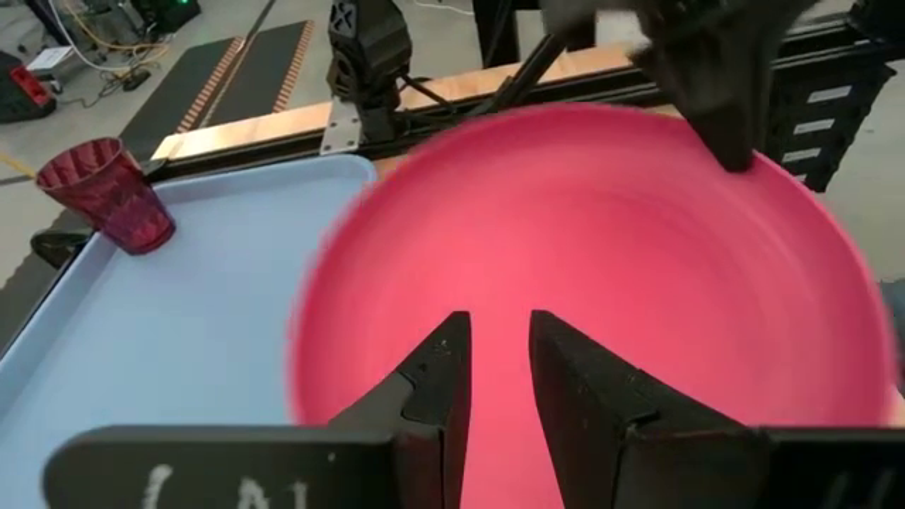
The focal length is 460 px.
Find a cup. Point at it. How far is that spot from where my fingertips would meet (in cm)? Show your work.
Where the fingertips would meet: at (498, 339), depth ≈ 11.0 cm
Cup: at (92, 178), depth ≈ 46.4 cm
Forward = object depth - fingertip depth = 46.4 - 11.0 = 35.4 cm
Right of the fingertips ≈ -38.2 cm
Down from the fingertips ≈ -10.1 cm
Distance = √(forward² + right² + down²) = √(35.4² + (-38.2)² + (-10.1)²) = 53.1 cm
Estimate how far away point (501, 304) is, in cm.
25.3
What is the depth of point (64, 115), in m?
3.23
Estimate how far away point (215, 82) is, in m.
3.07
